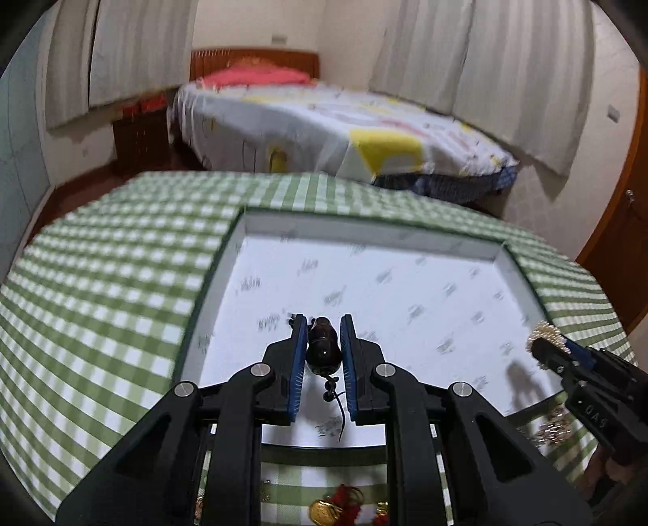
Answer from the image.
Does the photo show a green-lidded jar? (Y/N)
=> N.
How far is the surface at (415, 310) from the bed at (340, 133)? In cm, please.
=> 35.1 centimetres.
